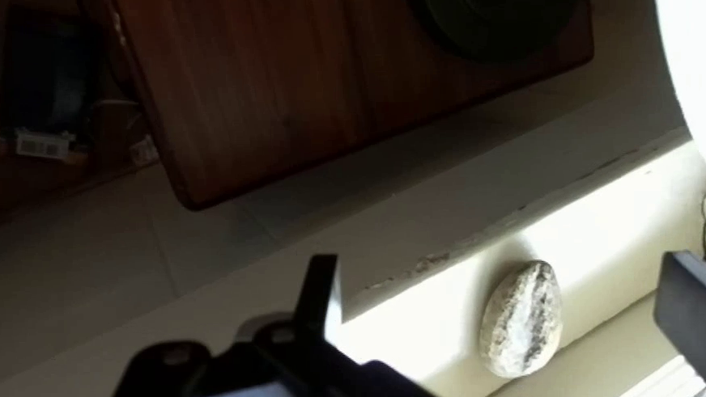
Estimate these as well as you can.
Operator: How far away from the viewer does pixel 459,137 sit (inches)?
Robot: About 21.3in
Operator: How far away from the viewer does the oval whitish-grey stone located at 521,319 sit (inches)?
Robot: About 10.5in
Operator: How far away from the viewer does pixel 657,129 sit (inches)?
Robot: About 13.6in
